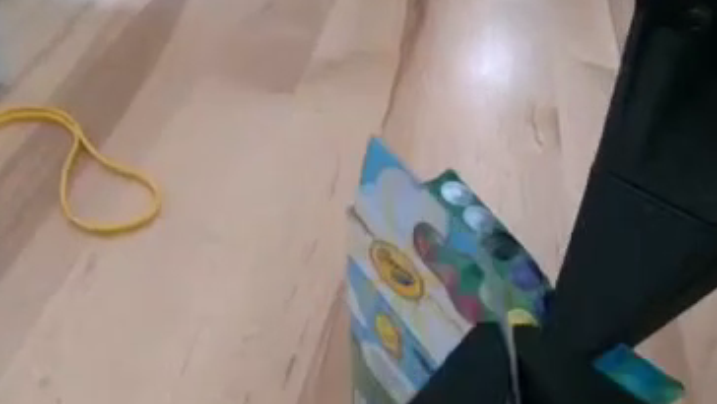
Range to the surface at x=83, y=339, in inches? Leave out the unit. 8.6
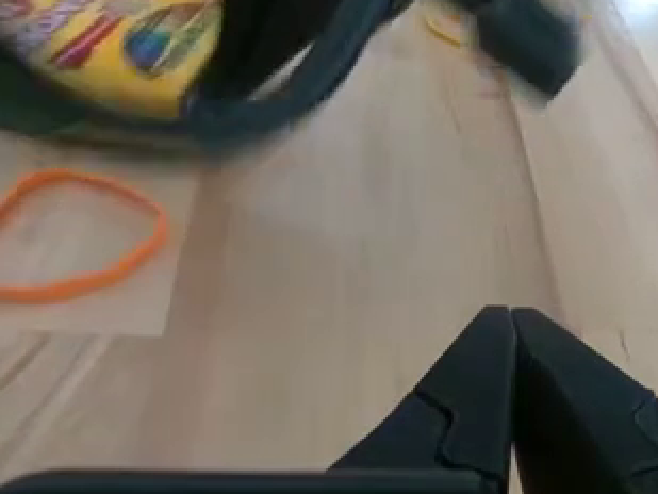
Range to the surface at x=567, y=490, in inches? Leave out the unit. 2.7
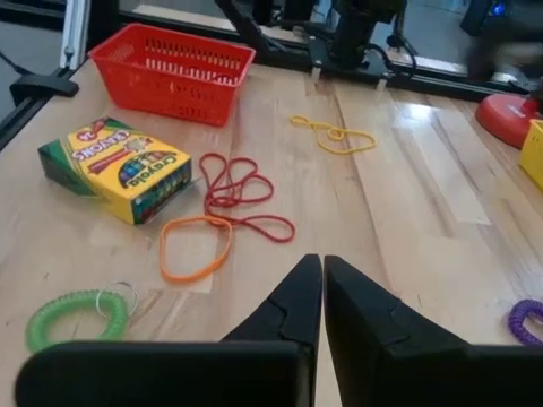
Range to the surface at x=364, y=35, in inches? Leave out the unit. 21.2
